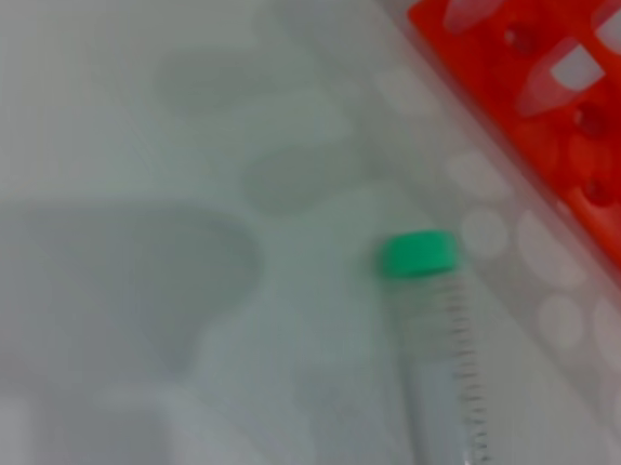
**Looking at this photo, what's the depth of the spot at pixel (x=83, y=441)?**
It's roughly 6.3 in from the lens.

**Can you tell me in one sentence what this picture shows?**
A blurry close-up shows a clear capped tube with markings along its side lying on a pale surface, near a bright red plastic object with holes, with soft shadows across the surface.

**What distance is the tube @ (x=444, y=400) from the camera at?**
7.3 in or so.

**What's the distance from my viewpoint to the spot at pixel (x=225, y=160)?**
Approximately 7.4 in.

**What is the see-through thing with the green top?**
A capped plastic tube

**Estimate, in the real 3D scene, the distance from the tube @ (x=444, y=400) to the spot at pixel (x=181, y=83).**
Roughly 4.6 in in a straight line.

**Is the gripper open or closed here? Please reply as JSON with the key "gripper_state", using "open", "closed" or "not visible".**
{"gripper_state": "not visible"}

